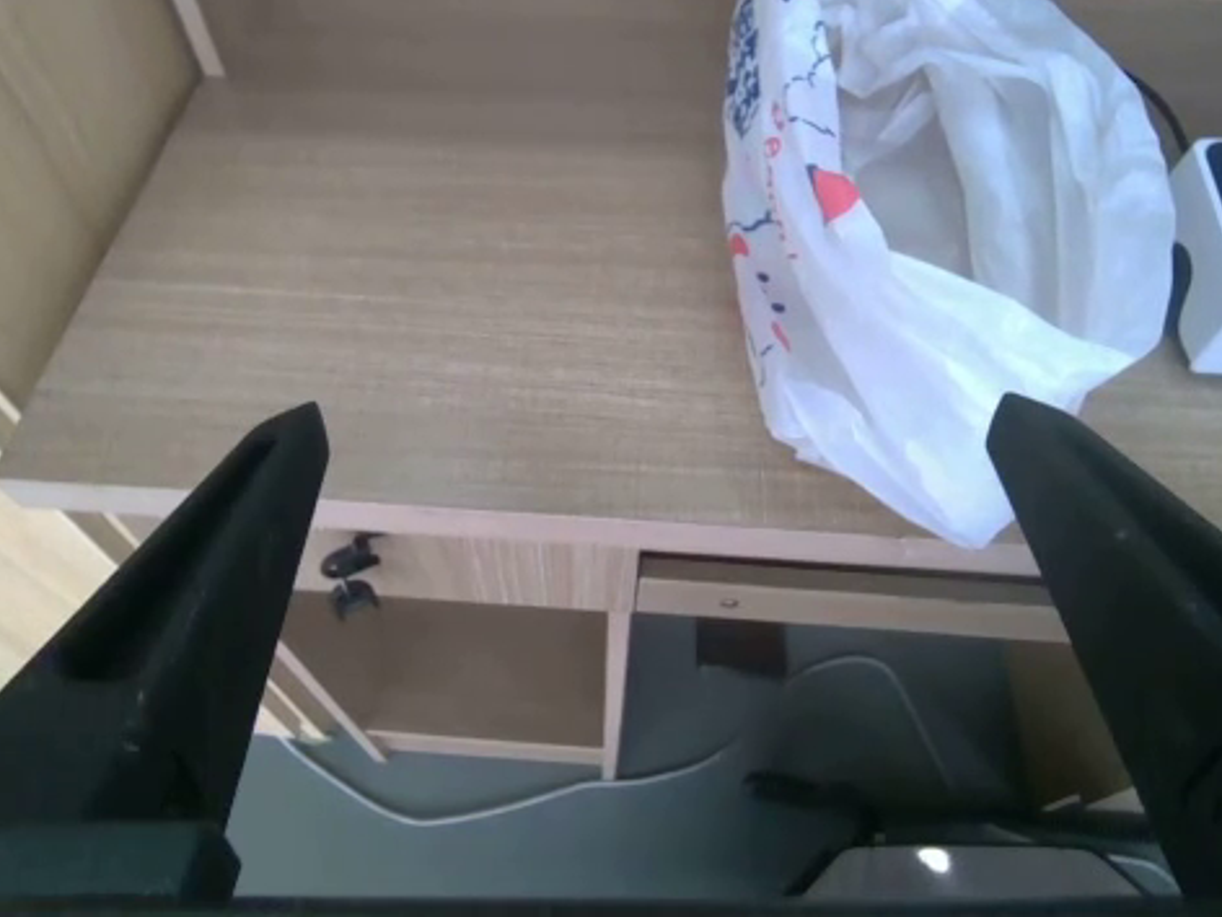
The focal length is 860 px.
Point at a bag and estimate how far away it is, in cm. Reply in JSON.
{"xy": [951, 200], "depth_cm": 48.8}
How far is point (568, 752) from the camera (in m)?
0.93
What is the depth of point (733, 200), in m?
0.47
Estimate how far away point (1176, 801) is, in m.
0.09
